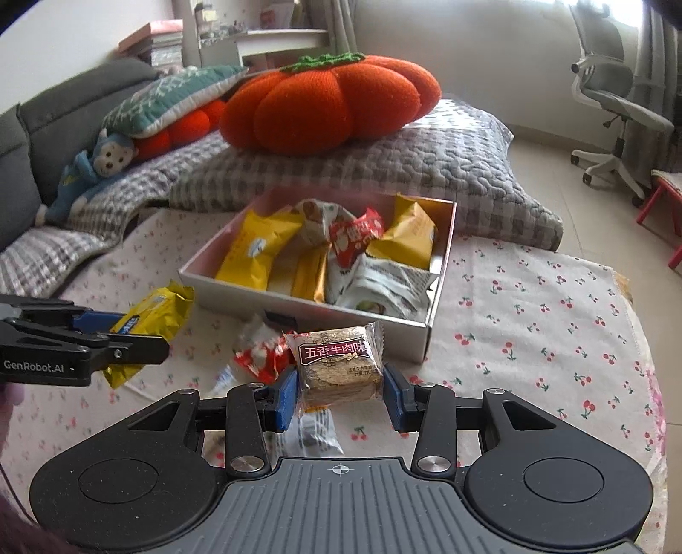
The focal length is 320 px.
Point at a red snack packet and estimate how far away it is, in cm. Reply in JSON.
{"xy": [351, 237], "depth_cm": 30.9}
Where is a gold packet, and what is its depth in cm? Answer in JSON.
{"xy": [311, 270], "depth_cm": 31.5}
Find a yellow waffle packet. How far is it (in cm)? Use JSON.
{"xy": [247, 264], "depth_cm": 30.4}
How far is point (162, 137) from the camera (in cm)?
64.0
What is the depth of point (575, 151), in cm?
135.2
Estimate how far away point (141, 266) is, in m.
0.417
